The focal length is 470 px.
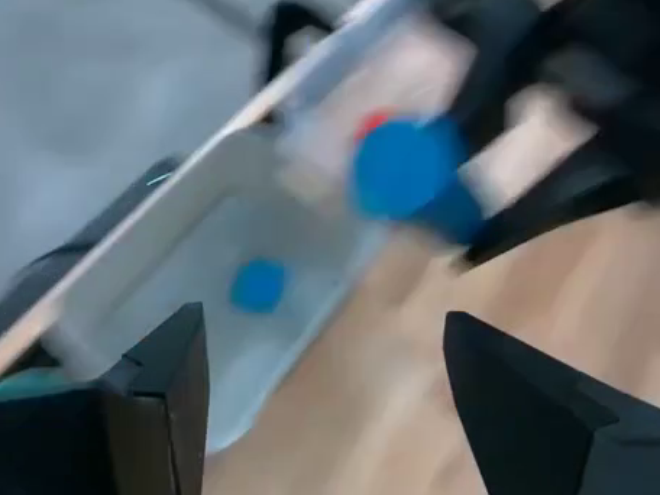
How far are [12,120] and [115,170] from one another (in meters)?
0.334

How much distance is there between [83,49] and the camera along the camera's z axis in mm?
1485

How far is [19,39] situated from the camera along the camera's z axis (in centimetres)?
145.1

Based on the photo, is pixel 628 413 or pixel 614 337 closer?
pixel 628 413

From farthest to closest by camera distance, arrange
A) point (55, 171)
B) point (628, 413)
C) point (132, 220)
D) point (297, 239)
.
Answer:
1. point (55, 171)
2. point (297, 239)
3. point (132, 220)
4. point (628, 413)

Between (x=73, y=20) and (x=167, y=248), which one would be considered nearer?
(x=167, y=248)

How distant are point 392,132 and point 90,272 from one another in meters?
0.228

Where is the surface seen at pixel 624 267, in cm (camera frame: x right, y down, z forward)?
(29.1, 2.0, 46.6)

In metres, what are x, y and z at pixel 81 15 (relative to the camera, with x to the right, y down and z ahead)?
(-0.824, -0.769, 1.533)

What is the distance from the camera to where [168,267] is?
1.213 ft

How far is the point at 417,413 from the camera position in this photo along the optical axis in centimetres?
36.9

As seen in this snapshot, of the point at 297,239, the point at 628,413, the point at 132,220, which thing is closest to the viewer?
the point at 628,413

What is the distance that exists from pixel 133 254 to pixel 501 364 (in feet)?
0.980

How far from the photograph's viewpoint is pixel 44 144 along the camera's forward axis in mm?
1341

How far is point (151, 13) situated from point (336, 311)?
1602 millimetres

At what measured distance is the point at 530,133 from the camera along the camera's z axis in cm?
51.0

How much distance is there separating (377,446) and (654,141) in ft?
0.903

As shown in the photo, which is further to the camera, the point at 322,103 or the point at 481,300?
the point at 322,103

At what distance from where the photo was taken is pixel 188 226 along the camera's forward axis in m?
0.380

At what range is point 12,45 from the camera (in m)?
1.438

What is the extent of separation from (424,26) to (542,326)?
35.2cm

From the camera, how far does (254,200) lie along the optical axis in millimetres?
403

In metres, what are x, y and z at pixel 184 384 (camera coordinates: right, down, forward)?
(-0.023, 0.021, 0.072)
